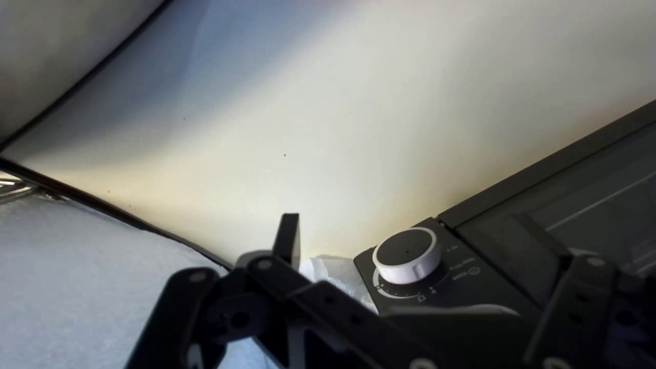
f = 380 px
<question>Planning a pinch grasp on the top knob: how wide is it? (Unit: centimeters)</question>
<answer>3.9 centimeters</answer>
<question>Say the depth of the top knob. (Unit: centimeters)</question>
<answer>22.6 centimeters</answer>
